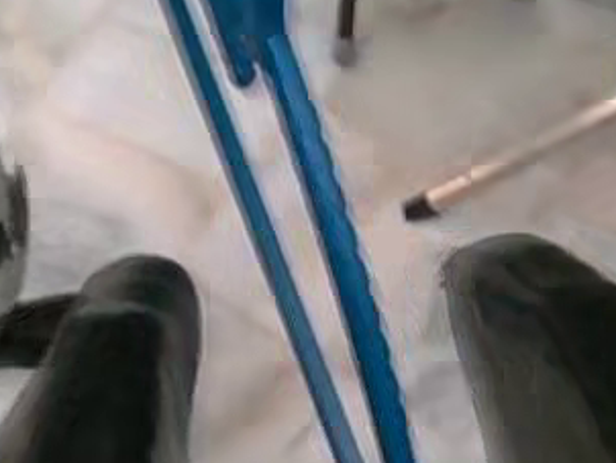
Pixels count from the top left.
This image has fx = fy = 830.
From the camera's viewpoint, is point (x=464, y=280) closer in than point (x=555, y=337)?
no

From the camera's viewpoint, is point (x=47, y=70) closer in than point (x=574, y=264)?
no

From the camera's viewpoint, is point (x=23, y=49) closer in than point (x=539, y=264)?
no

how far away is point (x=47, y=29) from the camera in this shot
Roughly 0.951 m.

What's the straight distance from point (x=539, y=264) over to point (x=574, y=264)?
Looks like 0.004 m.

